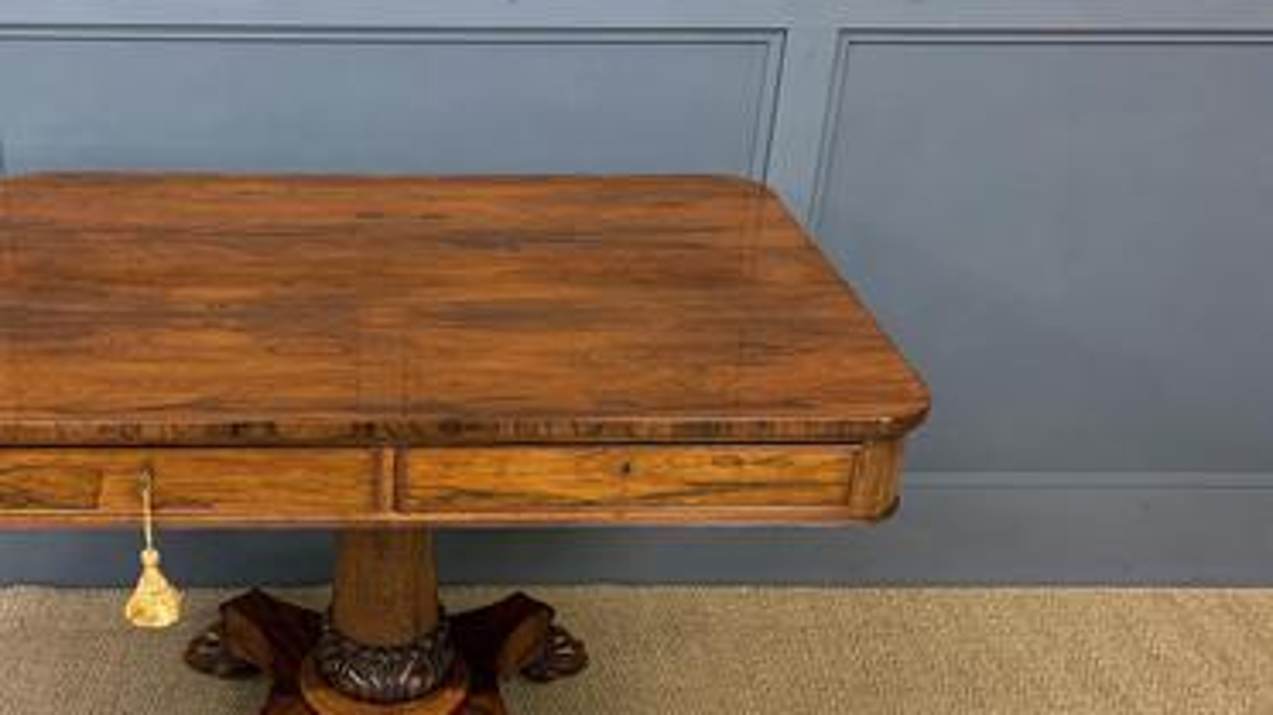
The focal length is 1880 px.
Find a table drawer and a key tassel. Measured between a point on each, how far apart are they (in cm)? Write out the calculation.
Table drawer: at (121, 484), depth ≈ 185.8 cm
Key tassel: at (148, 579), depth ≈ 195.7 cm
Gap in the image plane ≈ 10.2 cm
Depth gap = 195.7 − 185.8 = 9.9 cm
Distance = √(gap in the image plane² + depth gap²) = √(10.2² + 9.9²) = 14.2 cm
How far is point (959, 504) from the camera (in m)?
2.835
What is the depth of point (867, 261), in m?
2.616
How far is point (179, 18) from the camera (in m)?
2.396
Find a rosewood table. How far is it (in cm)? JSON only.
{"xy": [381, 432], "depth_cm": 182.0}
